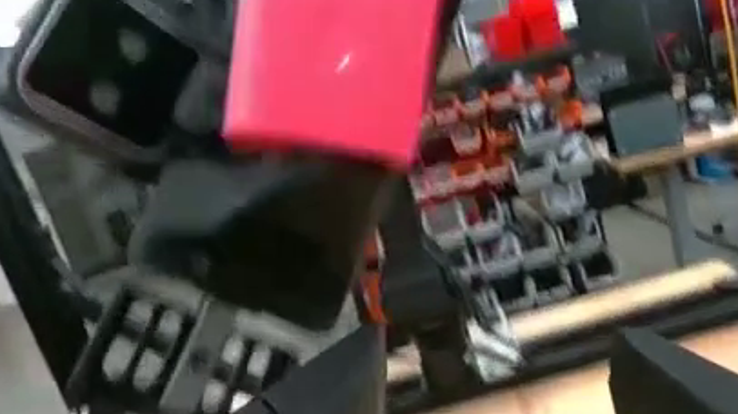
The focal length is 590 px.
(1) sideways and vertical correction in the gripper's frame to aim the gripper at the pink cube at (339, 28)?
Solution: Shift 1 in to the left and 2 in up.
